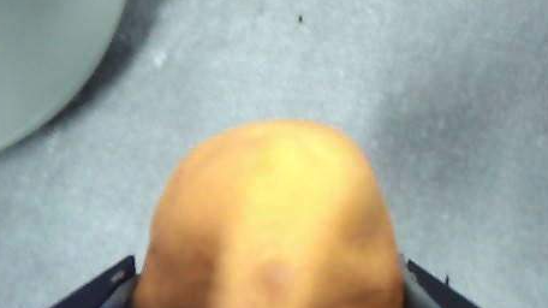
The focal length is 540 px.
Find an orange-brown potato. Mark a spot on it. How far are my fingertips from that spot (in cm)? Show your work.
Where the fingertips would meet: pixel (265, 270), depth ~ 13.4 cm
Orange-brown potato: pixel (262, 276), depth ~ 9.4 cm
Ahead = object depth - fingertip depth = 9.4 - 13.4 = -4.0 cm
Right of the fingertips ~ 0.0 cm
Down from the fingertips ~ -0.6 cm
Straight-line distance = sqrt(ahead**2 + right**2 + down**2) = sqrt((-4.0)**2 + 0.0**2 + (-0.6)**2) = 4.0 cm
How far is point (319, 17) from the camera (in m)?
0.317
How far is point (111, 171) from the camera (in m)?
0.323
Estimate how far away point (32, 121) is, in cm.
29.4
